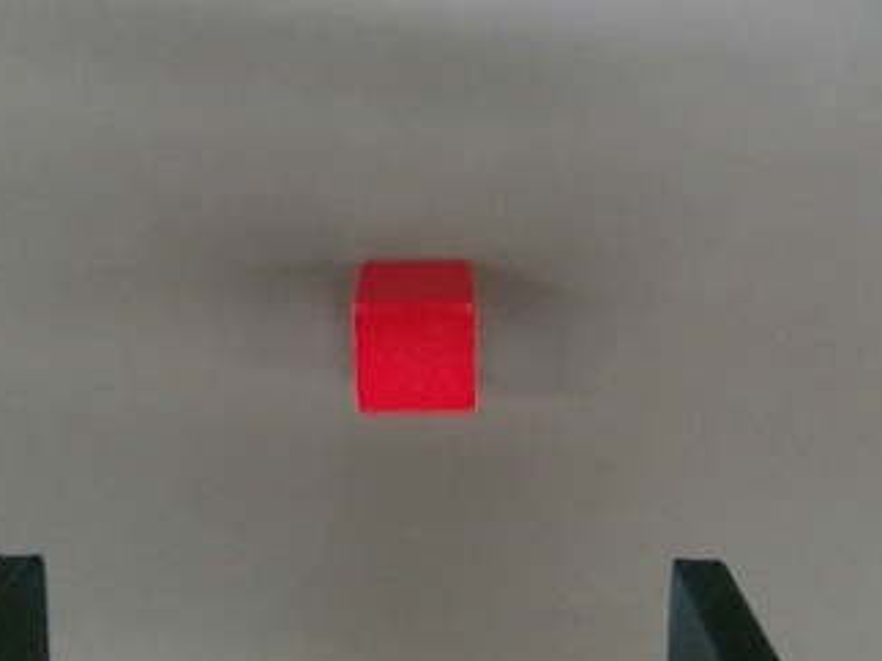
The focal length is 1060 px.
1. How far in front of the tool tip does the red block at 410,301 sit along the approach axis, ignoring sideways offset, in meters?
I'd say 0.262 meters.
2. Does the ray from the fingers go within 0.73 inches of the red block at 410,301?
yes
